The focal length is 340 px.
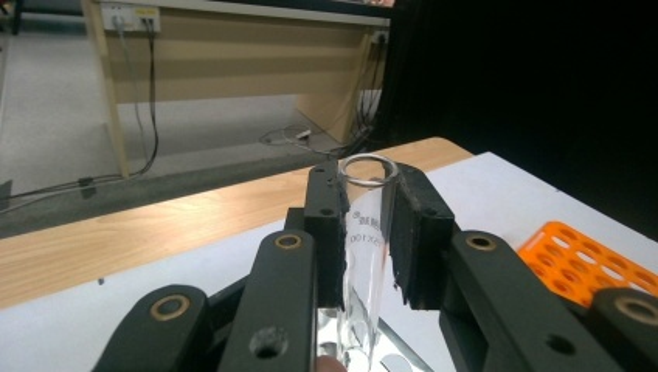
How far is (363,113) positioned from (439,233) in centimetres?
192.4

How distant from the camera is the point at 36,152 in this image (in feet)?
4.907

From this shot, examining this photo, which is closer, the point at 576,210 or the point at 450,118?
the point at 576,210

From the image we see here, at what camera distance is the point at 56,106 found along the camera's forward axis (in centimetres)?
187.6

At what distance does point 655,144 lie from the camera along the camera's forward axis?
87.3 centimetres

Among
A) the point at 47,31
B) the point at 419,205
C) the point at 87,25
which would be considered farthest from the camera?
the point at 47,31

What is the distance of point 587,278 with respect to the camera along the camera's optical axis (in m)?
0.292

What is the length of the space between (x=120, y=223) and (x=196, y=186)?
119.7 centimetres

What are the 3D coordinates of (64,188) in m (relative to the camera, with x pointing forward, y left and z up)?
(1.335, 1.056, -0.009)

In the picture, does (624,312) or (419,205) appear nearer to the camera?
(624,312)

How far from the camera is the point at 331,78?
5.826 feet

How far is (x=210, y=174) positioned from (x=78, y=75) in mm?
1525

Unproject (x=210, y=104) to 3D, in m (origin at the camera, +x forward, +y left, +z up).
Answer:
(2.224, 0.783, 0.540)

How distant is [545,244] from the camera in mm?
323

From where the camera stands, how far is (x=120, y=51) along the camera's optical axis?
1.183 meters

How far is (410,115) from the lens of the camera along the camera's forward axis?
58.59 inches

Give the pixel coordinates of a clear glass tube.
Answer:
[365,233]

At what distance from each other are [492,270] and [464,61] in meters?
1.413
